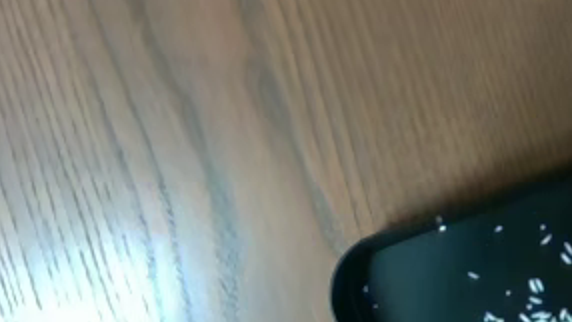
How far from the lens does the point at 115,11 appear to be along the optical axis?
32.9 centimetres

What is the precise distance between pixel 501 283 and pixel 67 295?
0.20 metres

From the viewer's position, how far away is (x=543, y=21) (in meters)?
0.32

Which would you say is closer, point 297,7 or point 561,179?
point 561,179

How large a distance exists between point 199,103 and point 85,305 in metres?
0.11

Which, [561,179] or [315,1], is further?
[315,1]

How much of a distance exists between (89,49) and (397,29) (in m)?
0.15

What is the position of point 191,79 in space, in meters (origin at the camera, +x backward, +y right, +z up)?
(-0.324, -0.044, 0.040)

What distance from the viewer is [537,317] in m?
0.30

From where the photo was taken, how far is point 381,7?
0.32m

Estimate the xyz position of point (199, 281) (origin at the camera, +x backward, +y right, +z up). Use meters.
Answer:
(-0.315, -0.040, -0.056)

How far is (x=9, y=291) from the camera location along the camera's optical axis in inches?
12.64

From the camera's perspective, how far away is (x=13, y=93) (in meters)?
0.33

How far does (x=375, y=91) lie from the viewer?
31.8 centimetres

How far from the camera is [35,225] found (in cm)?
32.3

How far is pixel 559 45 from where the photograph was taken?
31.4 cm

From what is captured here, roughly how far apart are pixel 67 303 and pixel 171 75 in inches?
4.61

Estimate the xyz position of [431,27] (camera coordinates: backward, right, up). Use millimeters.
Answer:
(-319, 73, 67)

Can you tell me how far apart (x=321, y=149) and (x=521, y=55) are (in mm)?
112

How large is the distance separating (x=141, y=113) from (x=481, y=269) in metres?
0.18
